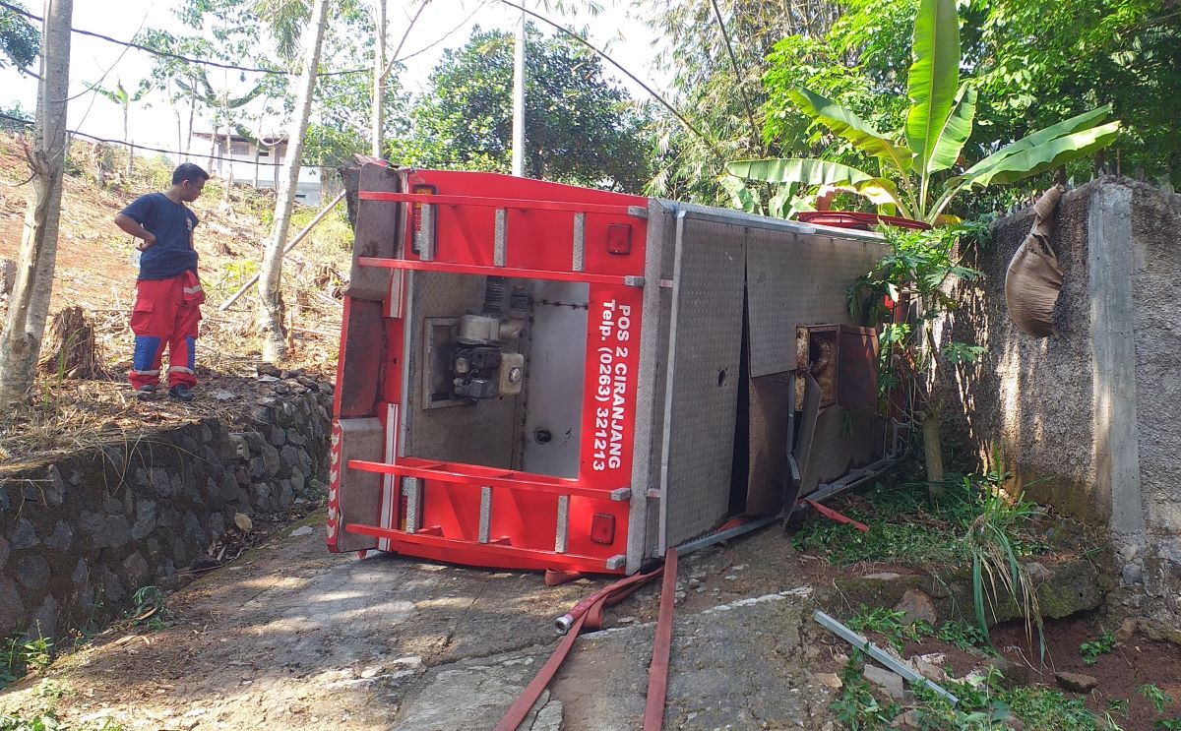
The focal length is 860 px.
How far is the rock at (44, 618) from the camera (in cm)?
414.5
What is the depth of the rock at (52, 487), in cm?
444.1
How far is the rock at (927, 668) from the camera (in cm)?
375.2
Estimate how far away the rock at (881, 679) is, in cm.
360.6
